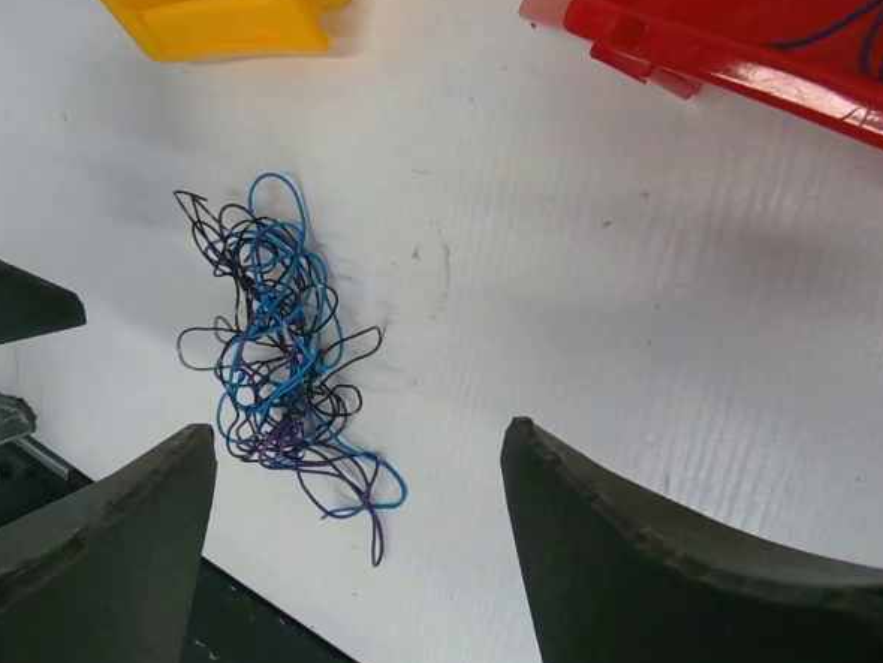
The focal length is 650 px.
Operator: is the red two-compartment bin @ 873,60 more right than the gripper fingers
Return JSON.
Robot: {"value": true}
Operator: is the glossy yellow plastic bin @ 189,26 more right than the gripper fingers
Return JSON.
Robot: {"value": false}
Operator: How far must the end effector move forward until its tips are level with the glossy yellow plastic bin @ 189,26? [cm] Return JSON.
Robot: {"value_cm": 23.7}
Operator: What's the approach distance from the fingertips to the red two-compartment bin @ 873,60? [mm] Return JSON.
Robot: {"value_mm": 108}
